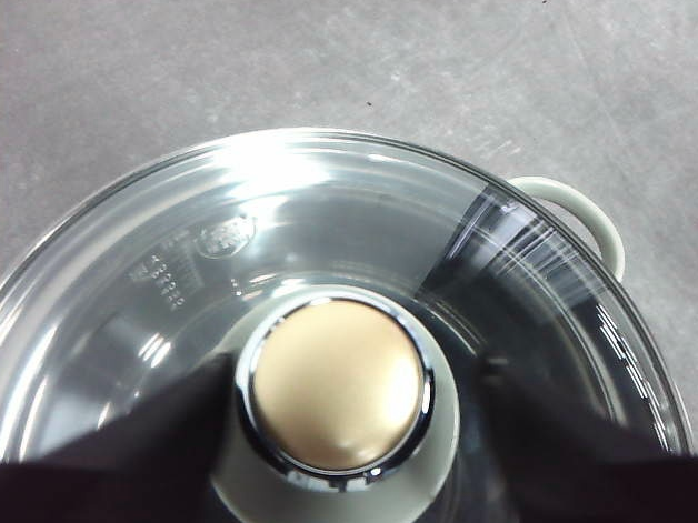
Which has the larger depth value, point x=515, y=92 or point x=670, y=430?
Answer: In this photo, of point x=515, y=92 and point x=670, y=430, the more distant one is point x=515, y=92.
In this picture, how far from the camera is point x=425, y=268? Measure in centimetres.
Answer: In this image, the depth of point x=425, y=268 is roughly 23.0 cm.
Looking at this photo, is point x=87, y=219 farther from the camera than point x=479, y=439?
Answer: no
